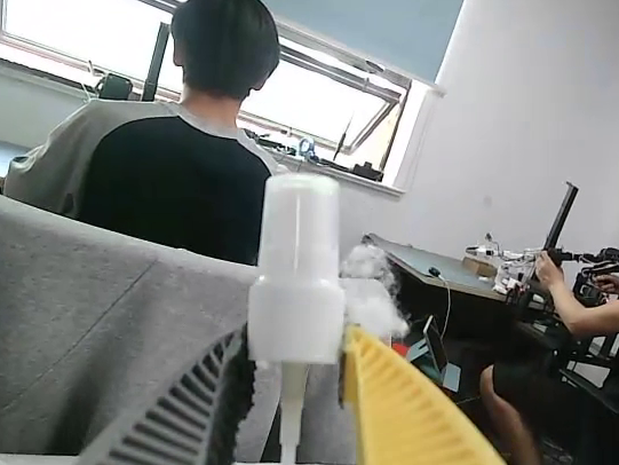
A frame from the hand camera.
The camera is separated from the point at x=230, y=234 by 0.79 m.
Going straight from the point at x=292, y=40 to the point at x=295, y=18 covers 0.14 m.
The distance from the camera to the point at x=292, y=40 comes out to 2.20 m.
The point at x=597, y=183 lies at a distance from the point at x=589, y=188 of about 0.05 m.
